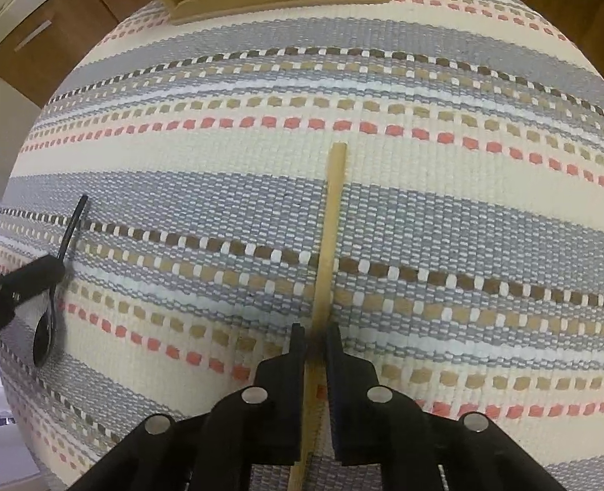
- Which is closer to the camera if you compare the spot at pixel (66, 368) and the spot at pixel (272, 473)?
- the spot at pixel (272, 473)
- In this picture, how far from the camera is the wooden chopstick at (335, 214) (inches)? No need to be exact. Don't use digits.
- five inches
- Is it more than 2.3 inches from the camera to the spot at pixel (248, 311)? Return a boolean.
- true
